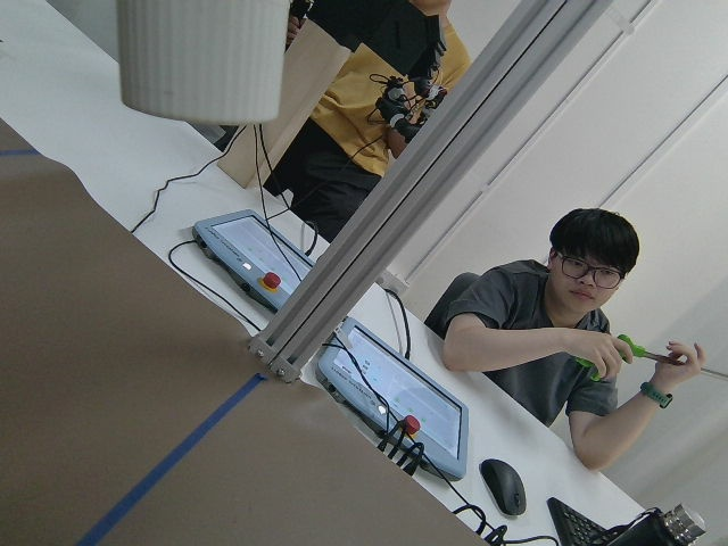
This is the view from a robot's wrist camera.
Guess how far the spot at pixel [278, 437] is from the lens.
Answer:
Somewhere near 21.3 inches.
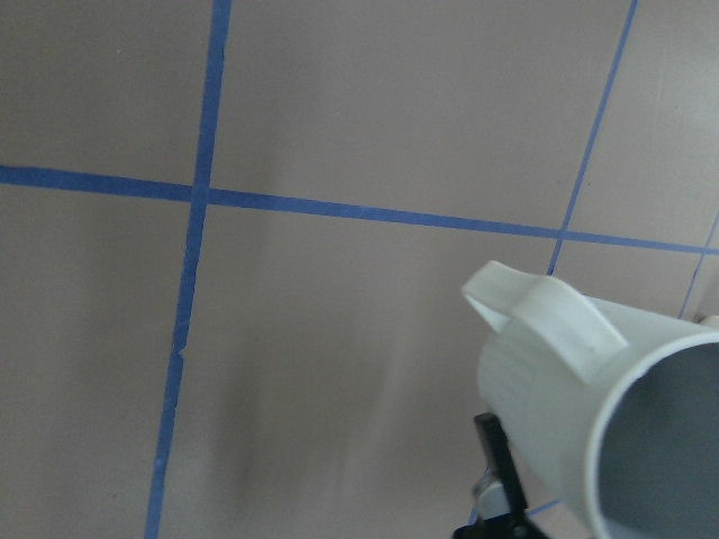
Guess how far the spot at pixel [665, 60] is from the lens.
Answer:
Somewhere near 22.1 inches.
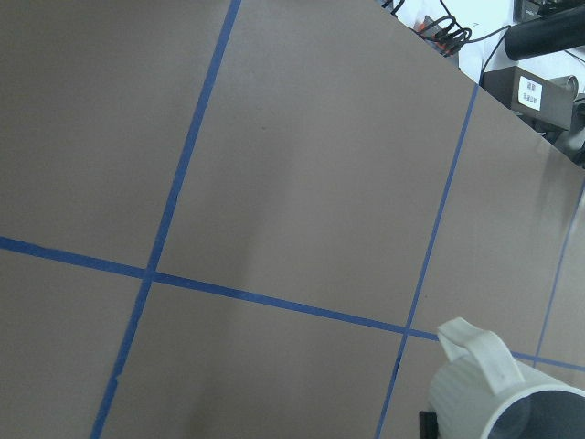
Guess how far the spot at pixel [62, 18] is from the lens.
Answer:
Somewhere near 14.2 inches.
